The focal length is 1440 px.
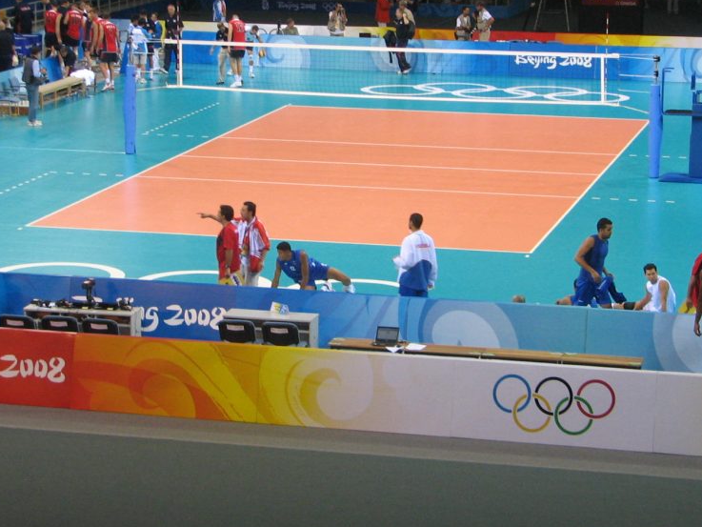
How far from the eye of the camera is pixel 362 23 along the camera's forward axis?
44234mm

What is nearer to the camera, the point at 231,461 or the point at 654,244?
the point at 231,461

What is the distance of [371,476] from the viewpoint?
1253cm

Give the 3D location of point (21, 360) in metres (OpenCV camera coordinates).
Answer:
(-3.22, 0.95, 14.03)

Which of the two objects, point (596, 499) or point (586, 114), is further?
point (586, 114)

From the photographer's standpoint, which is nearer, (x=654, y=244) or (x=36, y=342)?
(x=36, y=342)

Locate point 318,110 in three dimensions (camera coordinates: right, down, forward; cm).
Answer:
(-71, -338, 3155)

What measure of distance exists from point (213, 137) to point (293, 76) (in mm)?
9113

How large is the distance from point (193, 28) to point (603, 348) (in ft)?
89.3

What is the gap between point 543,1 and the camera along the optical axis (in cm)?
4728

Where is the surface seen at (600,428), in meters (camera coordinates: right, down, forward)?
(2.25, 1.49, 13.08)

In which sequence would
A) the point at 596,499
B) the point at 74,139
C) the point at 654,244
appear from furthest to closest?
the point at 74,139
the point at 654,244
the point at 596,499

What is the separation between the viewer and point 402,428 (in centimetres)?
1349

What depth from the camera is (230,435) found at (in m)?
13.4

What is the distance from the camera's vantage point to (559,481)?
40.8 ft

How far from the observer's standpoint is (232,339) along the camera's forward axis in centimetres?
1429

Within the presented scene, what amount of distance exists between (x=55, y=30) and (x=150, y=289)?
1871 cm

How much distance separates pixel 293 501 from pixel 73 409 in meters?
3.07

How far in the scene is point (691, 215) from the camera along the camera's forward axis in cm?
2179

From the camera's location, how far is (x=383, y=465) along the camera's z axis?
12.8 meters

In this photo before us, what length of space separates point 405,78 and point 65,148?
11855mm

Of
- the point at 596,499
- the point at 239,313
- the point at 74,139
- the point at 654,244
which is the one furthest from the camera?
the point at 74,139

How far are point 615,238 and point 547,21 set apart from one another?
2556 cm
